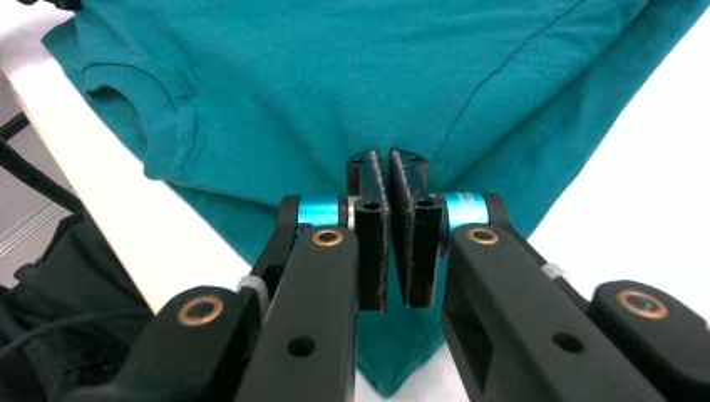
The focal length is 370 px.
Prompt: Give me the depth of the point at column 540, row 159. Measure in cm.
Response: 16.0

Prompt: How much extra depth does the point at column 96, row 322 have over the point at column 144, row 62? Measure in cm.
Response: 6.4

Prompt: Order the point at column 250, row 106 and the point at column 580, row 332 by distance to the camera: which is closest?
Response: point at column 580, row 332

